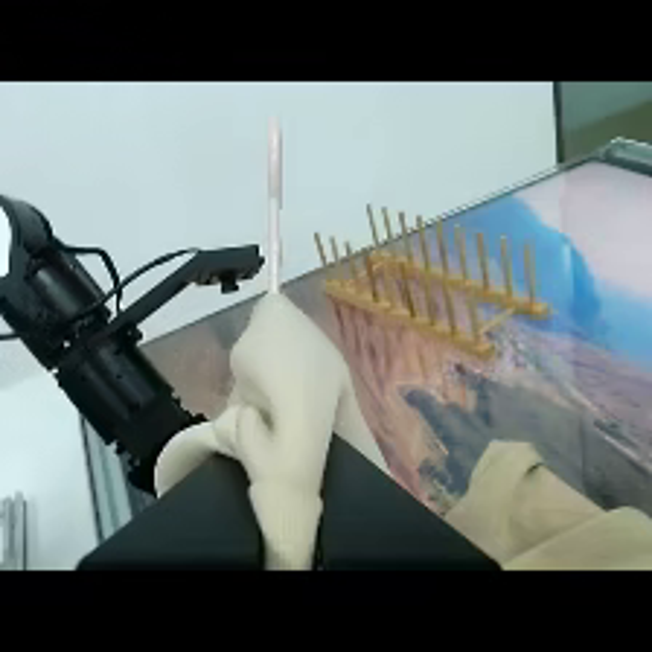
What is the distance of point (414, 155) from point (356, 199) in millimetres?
129

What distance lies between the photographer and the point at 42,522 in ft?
2.67

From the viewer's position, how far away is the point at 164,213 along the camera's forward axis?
1.10 meters

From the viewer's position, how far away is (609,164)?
1.21 meters

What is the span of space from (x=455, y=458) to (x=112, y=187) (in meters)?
0.68

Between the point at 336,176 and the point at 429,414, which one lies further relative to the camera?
the point at 336,176

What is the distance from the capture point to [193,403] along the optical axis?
94.3 cm

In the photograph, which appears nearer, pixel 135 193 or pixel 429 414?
pixel 429 414

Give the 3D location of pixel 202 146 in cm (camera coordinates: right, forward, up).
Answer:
(-13.0, 106.9, 34.3)

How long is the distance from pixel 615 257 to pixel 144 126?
718mm

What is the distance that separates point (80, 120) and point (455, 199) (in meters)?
0.68

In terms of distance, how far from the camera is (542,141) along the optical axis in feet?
4.10

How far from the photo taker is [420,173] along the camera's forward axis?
1.21m

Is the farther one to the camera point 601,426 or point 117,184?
point 117,184

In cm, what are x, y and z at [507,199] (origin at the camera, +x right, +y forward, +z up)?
(40.9, 121.5, 29.4)

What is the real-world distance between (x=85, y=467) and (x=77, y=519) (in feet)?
0.34

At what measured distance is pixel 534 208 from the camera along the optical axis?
3.774 ft

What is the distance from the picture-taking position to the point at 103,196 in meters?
1.05

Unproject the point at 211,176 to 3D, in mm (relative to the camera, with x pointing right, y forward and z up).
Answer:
(-118, 1093, 303)

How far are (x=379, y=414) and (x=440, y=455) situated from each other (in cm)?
10.7

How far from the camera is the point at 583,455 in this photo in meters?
0.66
